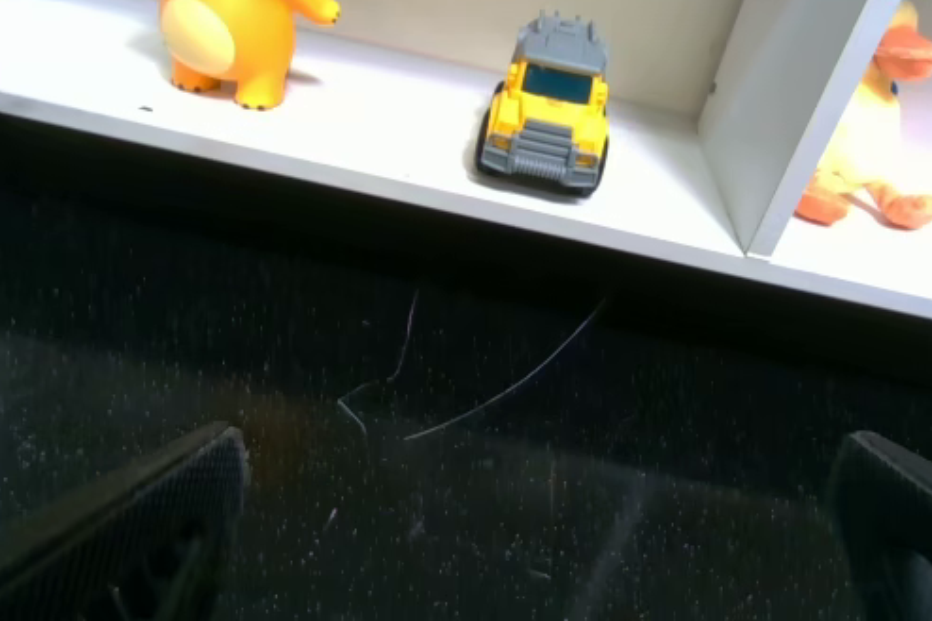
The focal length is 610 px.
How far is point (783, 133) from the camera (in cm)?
27.6
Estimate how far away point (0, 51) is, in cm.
32.7
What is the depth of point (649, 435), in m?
0.309
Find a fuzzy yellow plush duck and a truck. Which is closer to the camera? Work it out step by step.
Fuzzy yellow plush duck: at (861, 157), depth: about 33.6 cm
Truck: at (542, 136), depth: about 26.9 cm
Depths: 26.9 < 33.6
Answer: truck
